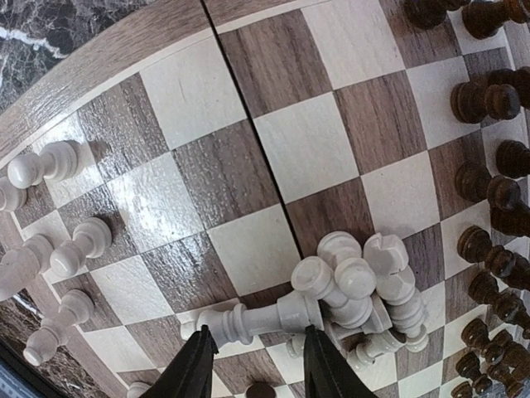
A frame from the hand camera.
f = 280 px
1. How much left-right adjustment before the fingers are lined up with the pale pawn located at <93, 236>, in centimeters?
left 6
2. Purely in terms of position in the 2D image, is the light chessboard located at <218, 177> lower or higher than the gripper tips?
Higher.
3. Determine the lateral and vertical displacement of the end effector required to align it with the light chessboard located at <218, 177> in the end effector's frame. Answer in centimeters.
left 1 and up 5
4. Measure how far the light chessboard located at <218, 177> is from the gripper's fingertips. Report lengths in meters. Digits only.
0.06
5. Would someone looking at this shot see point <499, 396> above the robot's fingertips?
No.
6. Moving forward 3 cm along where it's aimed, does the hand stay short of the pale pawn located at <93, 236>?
No.
